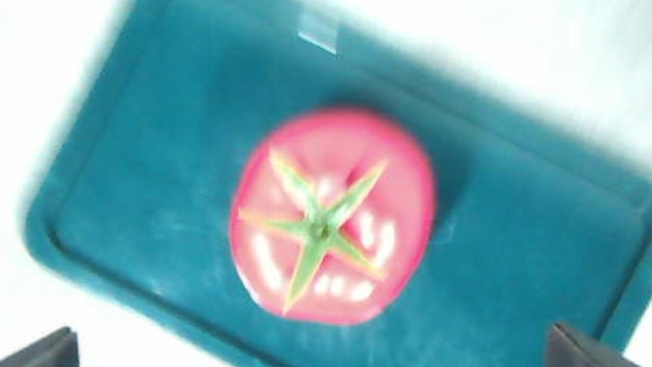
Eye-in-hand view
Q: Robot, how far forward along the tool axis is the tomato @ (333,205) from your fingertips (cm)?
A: Along the gripper's pointing direction, the tomato @ (333,205) lies ahead of the fingertips by 9.4 centimetres.
